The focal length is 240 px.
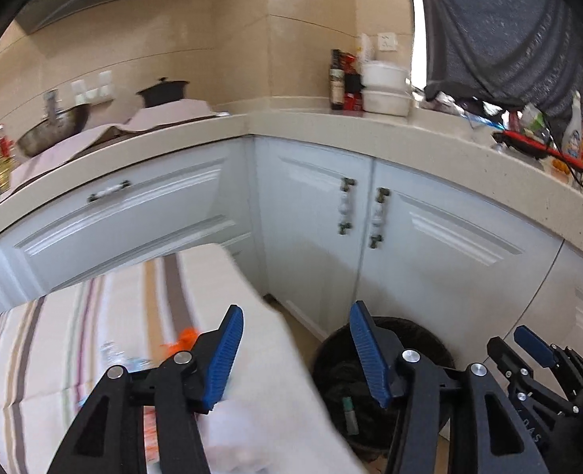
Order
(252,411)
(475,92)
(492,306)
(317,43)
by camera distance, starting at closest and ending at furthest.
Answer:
(252,411) < (492,306) < (475,92) < (317,43)

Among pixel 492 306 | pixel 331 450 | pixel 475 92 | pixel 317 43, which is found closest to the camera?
pixel 331 450

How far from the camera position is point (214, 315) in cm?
24.9

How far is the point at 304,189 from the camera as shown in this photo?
1.854 feet

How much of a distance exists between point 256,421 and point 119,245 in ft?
1.892

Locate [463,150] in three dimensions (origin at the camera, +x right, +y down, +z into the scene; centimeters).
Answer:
(21.4, -11.2, 23.6)

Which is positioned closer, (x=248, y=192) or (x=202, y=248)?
(x=202, y=248)

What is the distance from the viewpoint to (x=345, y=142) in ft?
1.295

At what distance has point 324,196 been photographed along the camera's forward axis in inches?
20.55

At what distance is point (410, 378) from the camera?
0.206 feet

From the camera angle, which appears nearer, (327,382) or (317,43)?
(327,382)

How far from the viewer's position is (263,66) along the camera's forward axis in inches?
25.88

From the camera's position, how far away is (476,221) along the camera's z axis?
0.903 feet

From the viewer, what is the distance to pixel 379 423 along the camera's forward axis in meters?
0.333

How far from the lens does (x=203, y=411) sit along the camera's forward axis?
59 millimetres

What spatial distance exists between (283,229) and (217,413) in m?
0.580

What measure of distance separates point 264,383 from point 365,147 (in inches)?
14.09

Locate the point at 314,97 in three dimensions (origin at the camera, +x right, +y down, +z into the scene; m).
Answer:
(0.083, -0.515, 0.790)

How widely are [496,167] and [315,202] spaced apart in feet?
1.300

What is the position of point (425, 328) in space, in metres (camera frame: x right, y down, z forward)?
(0.267, 0.180, 0.408)

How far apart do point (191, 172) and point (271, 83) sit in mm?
390

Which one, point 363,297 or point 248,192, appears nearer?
point 363,297

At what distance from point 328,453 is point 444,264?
33.4 centimetres
